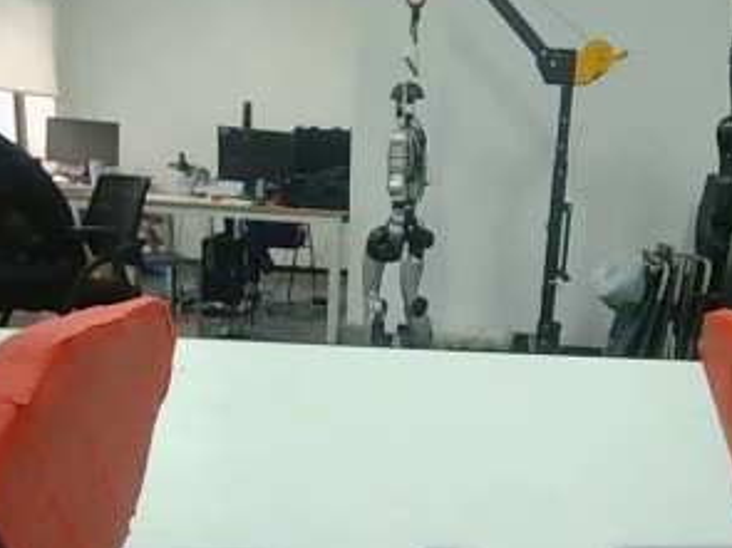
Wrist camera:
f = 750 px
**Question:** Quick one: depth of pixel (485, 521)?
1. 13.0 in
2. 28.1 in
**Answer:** 1. 13.0 in

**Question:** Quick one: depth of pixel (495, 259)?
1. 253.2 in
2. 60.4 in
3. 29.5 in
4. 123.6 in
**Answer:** 4. 123.6 in

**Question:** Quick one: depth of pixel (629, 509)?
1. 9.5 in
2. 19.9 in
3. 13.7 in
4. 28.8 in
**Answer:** 3. 13.7 in

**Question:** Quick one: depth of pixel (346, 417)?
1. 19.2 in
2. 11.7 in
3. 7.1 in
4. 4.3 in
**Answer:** 1. 19.2 in

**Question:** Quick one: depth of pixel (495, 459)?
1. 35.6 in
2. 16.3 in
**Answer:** 2. 16.3 in

